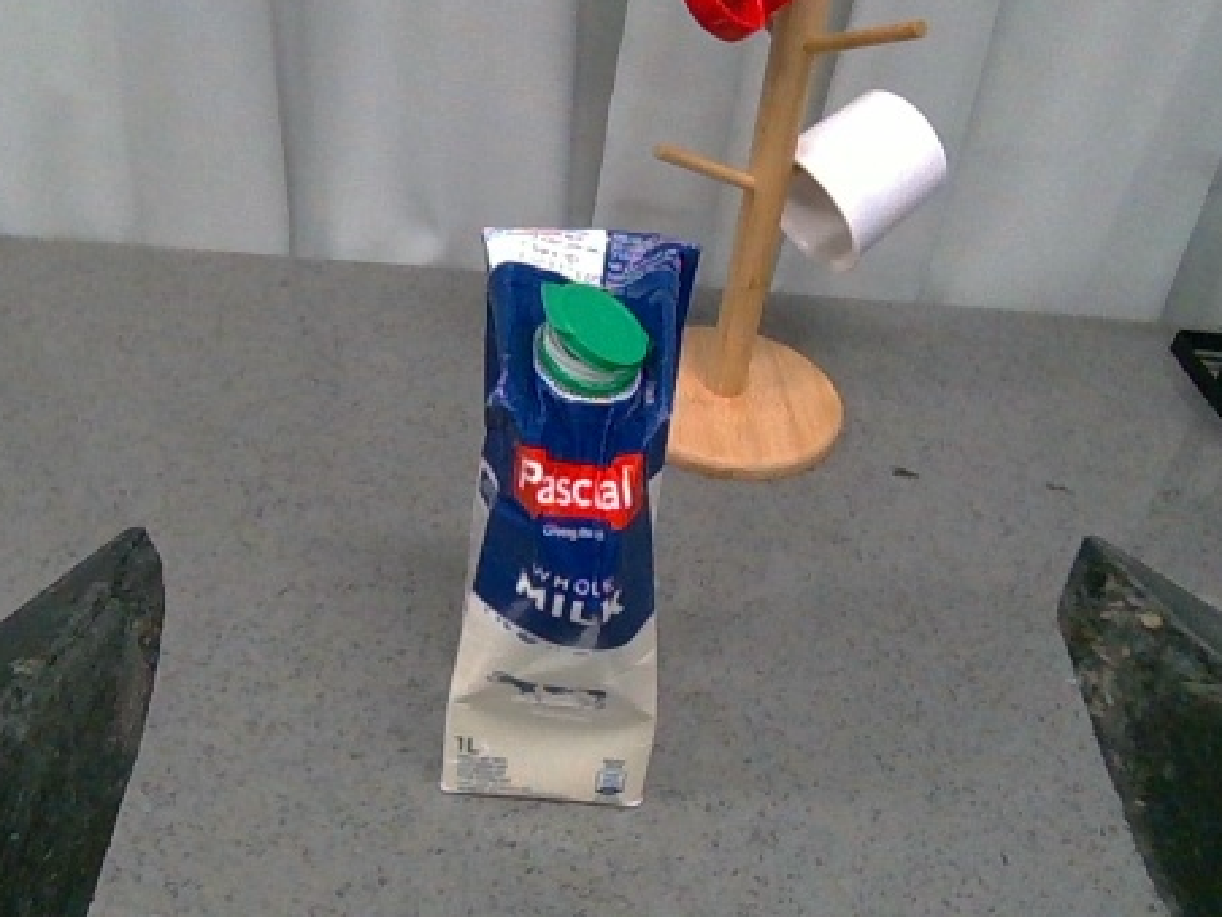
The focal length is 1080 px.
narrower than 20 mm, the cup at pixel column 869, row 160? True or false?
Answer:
false
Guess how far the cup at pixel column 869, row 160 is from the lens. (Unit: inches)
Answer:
20.4 in
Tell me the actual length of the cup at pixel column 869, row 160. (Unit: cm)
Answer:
8.8 cm
